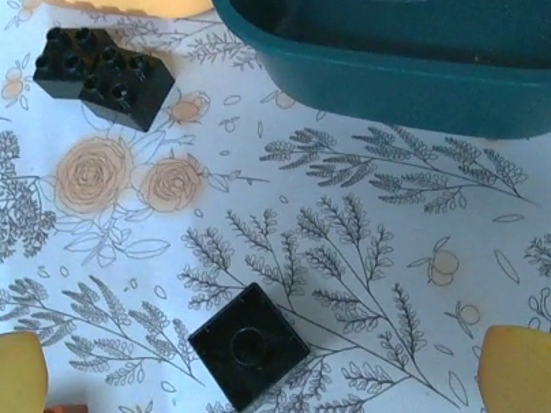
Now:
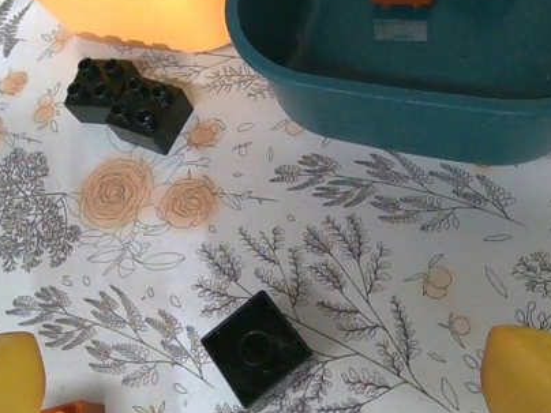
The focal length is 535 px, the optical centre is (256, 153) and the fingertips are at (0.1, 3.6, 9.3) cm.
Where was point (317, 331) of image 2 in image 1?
[314, 323]
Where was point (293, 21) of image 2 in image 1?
out of view
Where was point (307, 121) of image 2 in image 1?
[299, 94]
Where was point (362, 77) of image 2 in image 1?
[357, 44]
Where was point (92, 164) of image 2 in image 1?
[66, 143]
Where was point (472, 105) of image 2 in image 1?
[480, 75]
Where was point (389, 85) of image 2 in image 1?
[388, 53]
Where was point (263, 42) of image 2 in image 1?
[249, 7]
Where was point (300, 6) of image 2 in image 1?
out of view
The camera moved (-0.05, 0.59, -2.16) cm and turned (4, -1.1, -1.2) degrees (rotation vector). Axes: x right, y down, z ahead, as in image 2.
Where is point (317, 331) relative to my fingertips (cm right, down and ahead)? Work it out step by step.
In image 1: (314, 323)
Lens distortion: small
Without the rotation = (314, 323) rotated by (-4, 1.1, 1.2) degrees = (322, 367)
Parallax in y = 367 - 331 = 36 px
Pixels from centre = 367 - 153 = 214 px
Depth = (focal length * move down - pixels from centre * move ahead) / parallax = (535 * 0.59 - 214 * (-2.16)) / 36 = (315.65 - (-462.24)) / 36 = 777.89 / 36 = 21.6 cm
Right of the camera = (x - centre x) * depth / focal length = (317 - 256) * 21.6 / 535 = 2.5 cm
Down from the camera = (y - centre y) * depth / focal length = (331 - 153) * 21.6 / 535 = 7.2 cm
From the fingertips = (right, down, depth) - fingertips = (2.5, 7.2, 21.6) - (0.1, 3.6, 9.3) = (2.4, 3.6, 12.3) cm
Between the fingers? no
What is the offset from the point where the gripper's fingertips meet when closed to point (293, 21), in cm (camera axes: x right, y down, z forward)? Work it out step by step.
In image 1: out of view, so can't triangulate
Estimated depth ~ 28.4 cm
Right of the camera = (x - centre x) * depth / focal length = (293 - 256) * 28.4 / 535 = 2.0 cm
Down from the camera = (y - centre y) * depth / focal length = (21 - 153) * 28.4 / 535 = -7.0 cm
From the fingertips = (right, down, depth) - fingertips = (2.0, -7.0, 28.4) - (0.1, 3.6, 9.3) = (1.9, -10.6, 19.1) cm
Between the fingers? no
